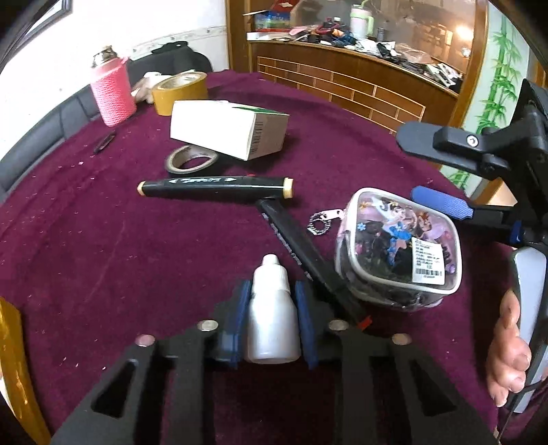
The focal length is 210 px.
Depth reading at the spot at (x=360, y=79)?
Roughly 62.6 cm
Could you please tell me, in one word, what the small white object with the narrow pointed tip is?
Bottle
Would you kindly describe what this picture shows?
A gripper reaches over a dark purple cloth-covered table holding a small white bottle, markers, tape rolls, a box and a clear case of colourful items, with a hand visible at the right.
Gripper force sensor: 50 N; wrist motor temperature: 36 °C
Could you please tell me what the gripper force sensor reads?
The gripper force sensor reads 50 N.
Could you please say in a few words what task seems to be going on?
Picking up a small white bottle
